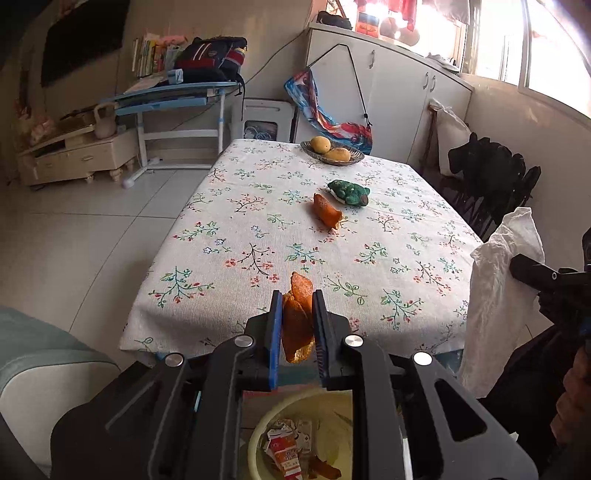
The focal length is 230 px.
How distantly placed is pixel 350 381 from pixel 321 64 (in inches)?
54.43

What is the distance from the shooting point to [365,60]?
959mm

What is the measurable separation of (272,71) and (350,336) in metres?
1.574

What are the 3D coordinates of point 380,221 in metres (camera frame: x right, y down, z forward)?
(0.126, -0.027, 0.318)

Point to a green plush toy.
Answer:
[349, 191]

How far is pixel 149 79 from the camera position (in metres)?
0.849

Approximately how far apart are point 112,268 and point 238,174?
0.712 m

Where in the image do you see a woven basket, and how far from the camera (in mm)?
(332,158), 462 mm

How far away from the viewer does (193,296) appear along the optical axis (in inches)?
6.76

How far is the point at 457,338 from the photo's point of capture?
7.61 inches

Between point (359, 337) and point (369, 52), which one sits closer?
point (359, 337)

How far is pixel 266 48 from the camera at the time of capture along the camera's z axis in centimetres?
106.3

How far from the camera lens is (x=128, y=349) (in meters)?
0.139

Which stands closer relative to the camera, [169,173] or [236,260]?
[236,260]

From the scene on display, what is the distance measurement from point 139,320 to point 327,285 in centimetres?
17.1

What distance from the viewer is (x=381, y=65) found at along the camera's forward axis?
3.192 feet

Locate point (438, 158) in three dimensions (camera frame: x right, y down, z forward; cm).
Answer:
(97.5, -55.2, 124.5)

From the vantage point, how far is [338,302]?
190 mm

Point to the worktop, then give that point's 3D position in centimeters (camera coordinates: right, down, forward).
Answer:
(222, 259), at (-7.0, 1.8, 21.3)

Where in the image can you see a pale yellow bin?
(259, 443)

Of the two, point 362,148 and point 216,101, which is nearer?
point 216,101
